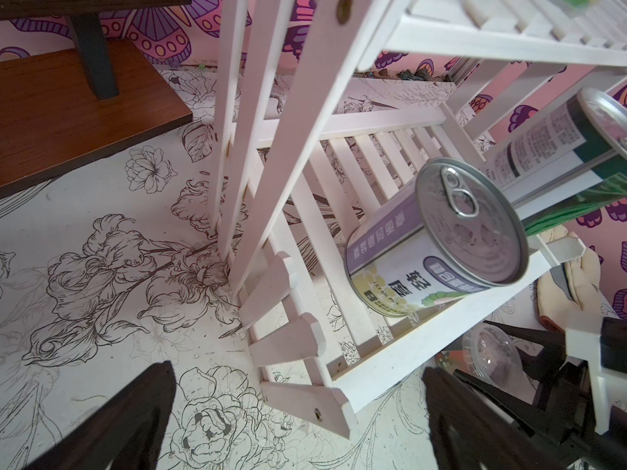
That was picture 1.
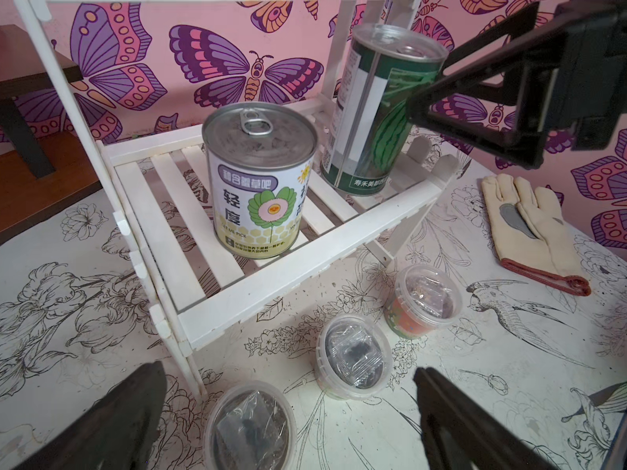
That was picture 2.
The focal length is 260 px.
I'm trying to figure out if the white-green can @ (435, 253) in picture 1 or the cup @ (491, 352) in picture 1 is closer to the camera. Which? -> the white-green can
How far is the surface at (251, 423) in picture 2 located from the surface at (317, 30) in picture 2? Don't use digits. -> twenty-seven inches
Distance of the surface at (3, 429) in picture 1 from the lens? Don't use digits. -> seven inches
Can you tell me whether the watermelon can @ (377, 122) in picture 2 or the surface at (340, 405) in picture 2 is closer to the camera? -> the watermelon can @ (377, 122) in picture 2
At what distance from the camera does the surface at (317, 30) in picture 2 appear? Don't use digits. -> twenty-three inches
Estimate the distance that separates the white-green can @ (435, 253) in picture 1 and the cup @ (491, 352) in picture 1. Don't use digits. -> ten inches
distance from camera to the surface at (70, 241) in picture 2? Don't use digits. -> twelve inches
